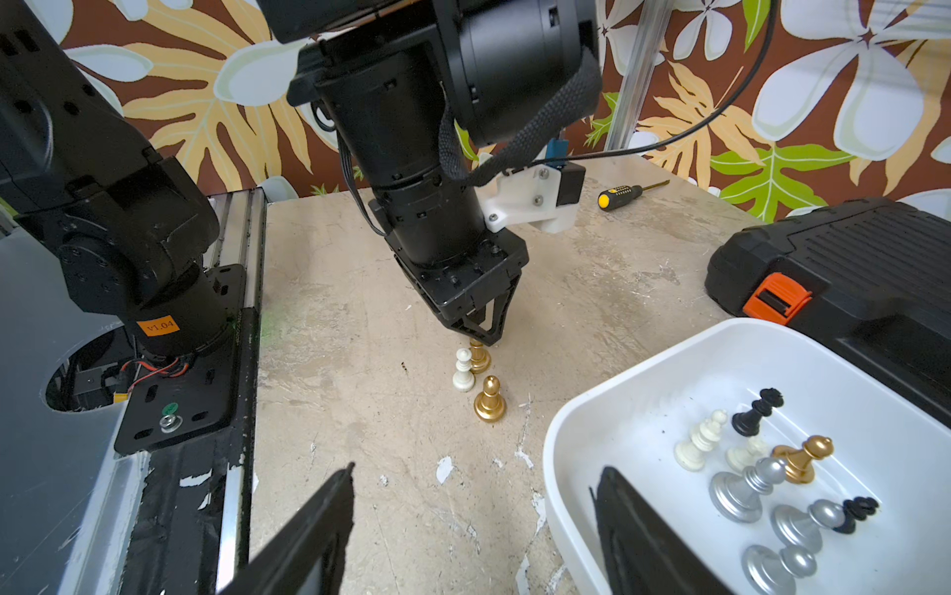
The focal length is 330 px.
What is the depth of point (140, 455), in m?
0.240
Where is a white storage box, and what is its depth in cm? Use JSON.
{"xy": [622, 426], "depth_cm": 26.1}
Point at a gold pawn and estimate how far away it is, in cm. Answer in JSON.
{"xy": [490, 403], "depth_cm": 26.4}
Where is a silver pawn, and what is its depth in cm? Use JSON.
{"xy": [734, 490], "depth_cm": 21.9}
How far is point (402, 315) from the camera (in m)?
0.352
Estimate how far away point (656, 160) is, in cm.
71.1
